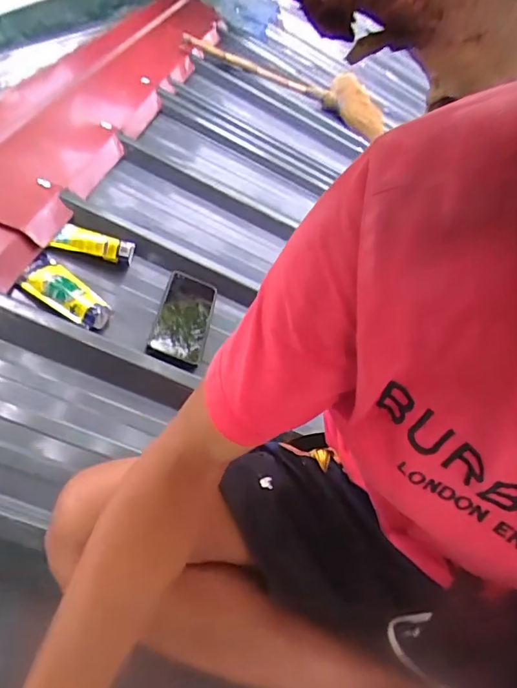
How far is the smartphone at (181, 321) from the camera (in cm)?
75.0
